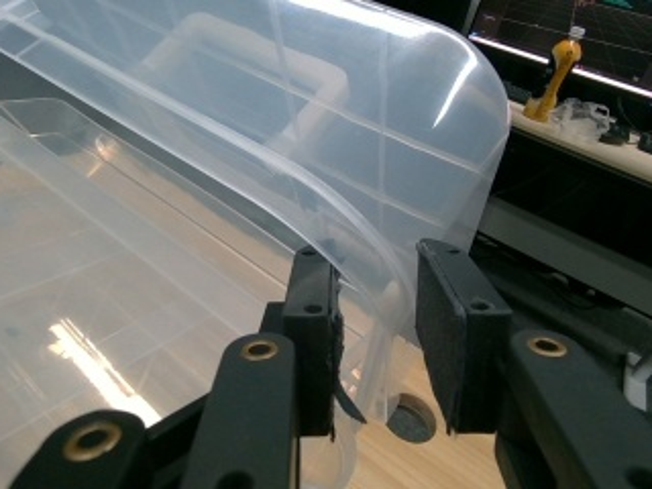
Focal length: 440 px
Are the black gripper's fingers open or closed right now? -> The gripper is open, with a visible gap between its fingers.
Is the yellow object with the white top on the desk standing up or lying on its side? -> It is standing upright.
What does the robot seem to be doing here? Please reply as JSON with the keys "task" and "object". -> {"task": "handling the edge of a clear plastic piece", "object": "clear plastic container"}
distance from camera to the point at x=426, y=414? No need to be exact. Spell it out. -> Thirty-eight centimetres
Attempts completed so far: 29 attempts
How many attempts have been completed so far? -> So far, 29 attempts have been completed.
